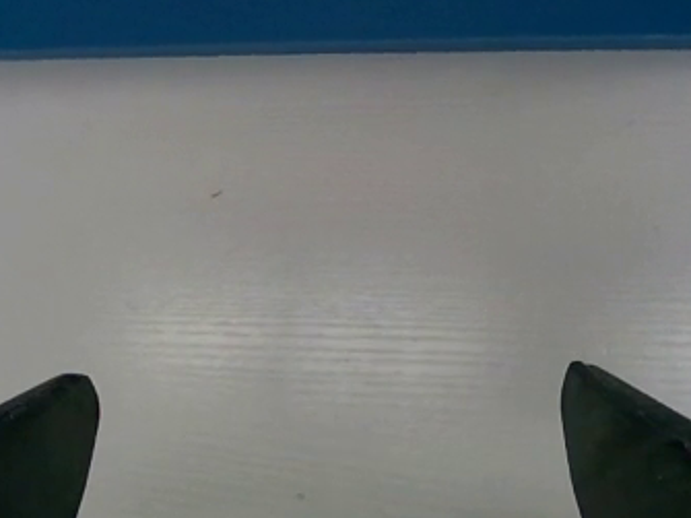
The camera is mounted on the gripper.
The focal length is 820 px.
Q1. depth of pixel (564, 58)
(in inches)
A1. approximately 14.4 in

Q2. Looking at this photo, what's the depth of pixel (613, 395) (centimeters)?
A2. approximately 12.2 cm

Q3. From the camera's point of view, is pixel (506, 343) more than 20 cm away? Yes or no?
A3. yes

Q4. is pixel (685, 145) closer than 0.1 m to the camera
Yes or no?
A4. no

